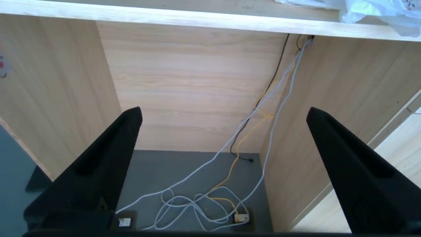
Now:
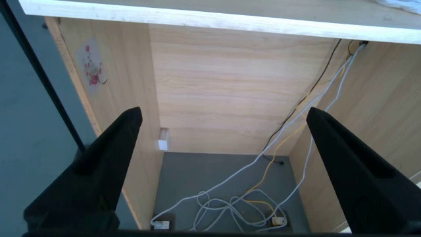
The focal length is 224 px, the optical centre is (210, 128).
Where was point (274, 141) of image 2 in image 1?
[241, 138]
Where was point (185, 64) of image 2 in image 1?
[138, 61]
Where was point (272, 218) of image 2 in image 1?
[234, 215]
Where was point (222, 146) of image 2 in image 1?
[190, 143]
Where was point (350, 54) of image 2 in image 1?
[298, 49]
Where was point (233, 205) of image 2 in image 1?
[196, 202]
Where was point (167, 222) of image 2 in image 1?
[128, 219]
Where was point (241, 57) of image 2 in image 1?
[193, 53]
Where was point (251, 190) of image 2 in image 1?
[217, 187]
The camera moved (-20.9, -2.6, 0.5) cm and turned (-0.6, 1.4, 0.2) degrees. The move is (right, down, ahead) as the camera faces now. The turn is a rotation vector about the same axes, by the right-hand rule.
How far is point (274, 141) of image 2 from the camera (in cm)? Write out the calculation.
In image 1: (241, 138)
Lens distortion: small
Without the rotation = (241, 138) rotated by (0.6, -1.4, -0.2) degrees = (235, 136)
Parallax in x = 235 - 274 = -39 px
Pixels from centre = 235 - 210 = 25 px
Depth = (focal length * move right - pixels from centre * move ahead) / parallax = (224 * (-20.9) - 25 * 0.5) / (-39) = (-4681.6 - 12.5) / (-39) = -4694.1 / (-39) = 120.4 cm
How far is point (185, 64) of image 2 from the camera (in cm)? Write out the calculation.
In image 1: (138, 61)
Lens distortion: small
Without the rotation = (138, 61) rotated by (0.6, -1.4, -0.2) degrees = (131, 58)
Parallax in x = 131 - 185 = -54 px
Pixels from centre = 131 - 210 = -79 px
Depth = (focal length * move right - pixels from centre * move ahead) / parallax = (224 * (-20.9) - (-79) * 0.5) / (-54) = (-4681.6 - (-39.5)) / (-54) = -4642.1 / (-54) = 86.0 cm
